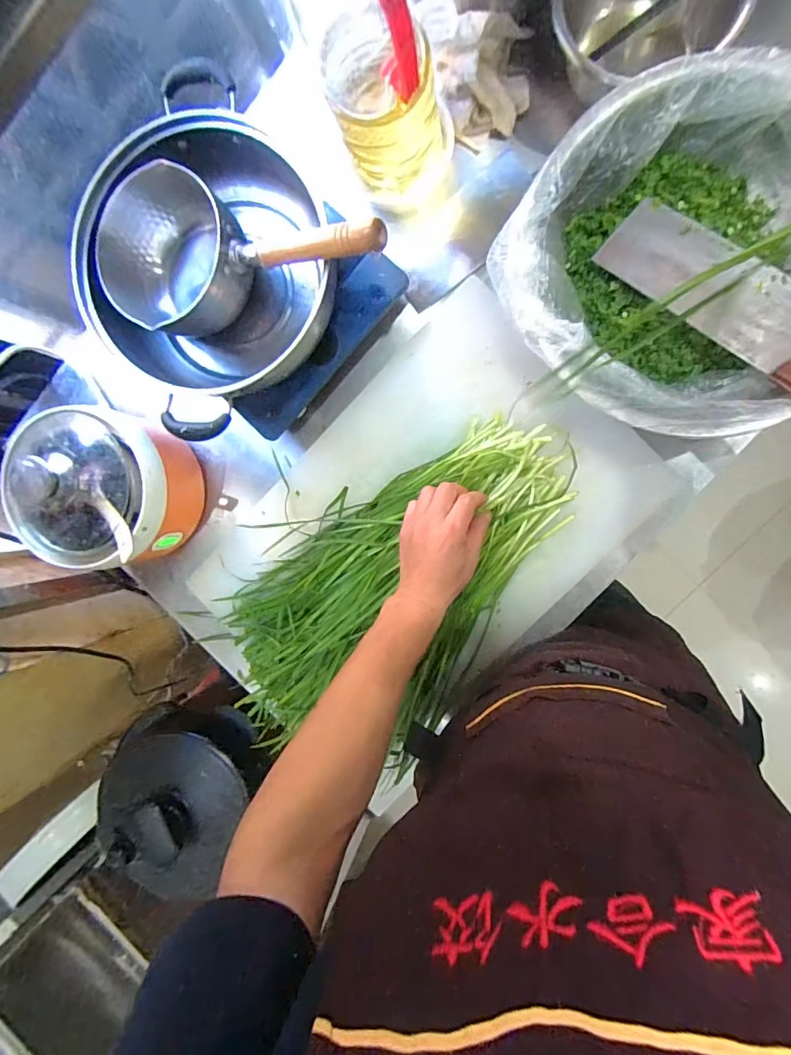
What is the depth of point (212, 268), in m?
0.45
